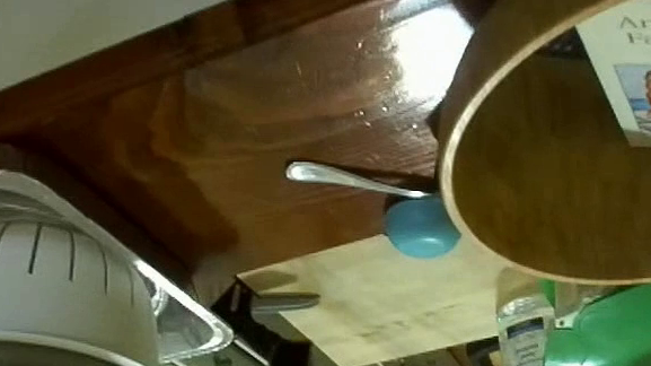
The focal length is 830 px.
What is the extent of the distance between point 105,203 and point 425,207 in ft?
0.881

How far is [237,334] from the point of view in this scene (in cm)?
111.8

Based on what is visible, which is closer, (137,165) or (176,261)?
(137,165)

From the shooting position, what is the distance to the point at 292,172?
684 millimetres

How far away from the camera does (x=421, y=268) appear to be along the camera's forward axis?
1.088 meters

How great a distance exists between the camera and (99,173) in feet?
2.279

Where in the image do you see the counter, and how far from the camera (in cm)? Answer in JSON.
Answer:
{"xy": [225, 124], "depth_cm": 64.7}

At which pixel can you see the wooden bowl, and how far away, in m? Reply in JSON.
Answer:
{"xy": [562, 181], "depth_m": 0.597}

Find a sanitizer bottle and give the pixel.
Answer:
[529, 351]

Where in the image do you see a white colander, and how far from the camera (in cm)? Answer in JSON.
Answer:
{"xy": [19, 295], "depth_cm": 61.6}

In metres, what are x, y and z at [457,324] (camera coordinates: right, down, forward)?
(0.199, 0.214, 1.221)

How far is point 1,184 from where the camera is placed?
0.635 meters

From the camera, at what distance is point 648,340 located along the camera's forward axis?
2.468ft

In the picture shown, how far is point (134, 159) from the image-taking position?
0.682m

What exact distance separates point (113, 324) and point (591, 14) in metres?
0.427

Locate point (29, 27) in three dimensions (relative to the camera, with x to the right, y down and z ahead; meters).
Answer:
(-0.269, -0.140, 0.798)

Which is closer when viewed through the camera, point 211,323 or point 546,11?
point 546,11

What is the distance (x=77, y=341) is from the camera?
1.984ft

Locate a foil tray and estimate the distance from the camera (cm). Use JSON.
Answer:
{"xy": [190, 332], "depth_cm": 79.0}

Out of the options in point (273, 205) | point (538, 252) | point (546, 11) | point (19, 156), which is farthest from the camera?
point (273, 205)

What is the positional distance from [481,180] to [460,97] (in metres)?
0.132

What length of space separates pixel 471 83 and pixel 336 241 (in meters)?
0.360
